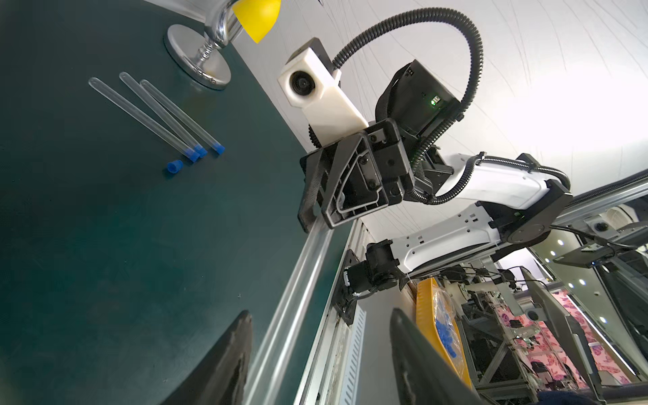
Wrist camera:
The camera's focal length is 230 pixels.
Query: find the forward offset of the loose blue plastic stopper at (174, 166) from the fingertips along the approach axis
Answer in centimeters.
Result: 26.5 cm or so.
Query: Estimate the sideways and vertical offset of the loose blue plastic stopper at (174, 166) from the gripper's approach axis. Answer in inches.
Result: The gripper should go 8.7 in left and 1.2 in down.
